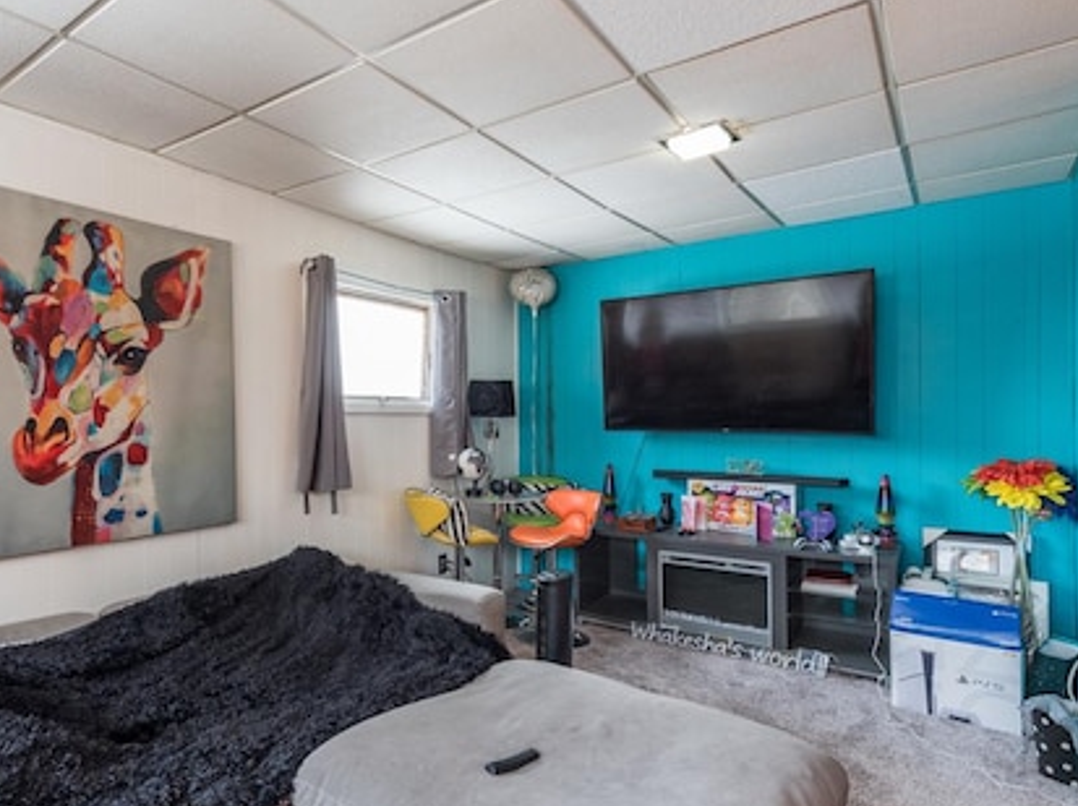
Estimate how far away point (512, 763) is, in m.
1.615
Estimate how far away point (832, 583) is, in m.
3.723
